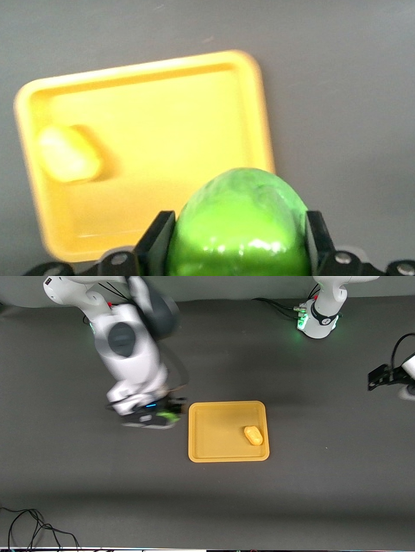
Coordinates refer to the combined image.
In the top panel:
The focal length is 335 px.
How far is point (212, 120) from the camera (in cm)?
46.9
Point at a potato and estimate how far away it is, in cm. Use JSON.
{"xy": [69, 153], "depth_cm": 42.3}
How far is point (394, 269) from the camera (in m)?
0.10
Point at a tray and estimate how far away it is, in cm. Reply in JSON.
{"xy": [200, 122], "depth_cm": 47.0}
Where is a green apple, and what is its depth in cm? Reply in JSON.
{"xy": [237, 236], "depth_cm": 12.7}
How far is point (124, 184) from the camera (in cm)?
48.2
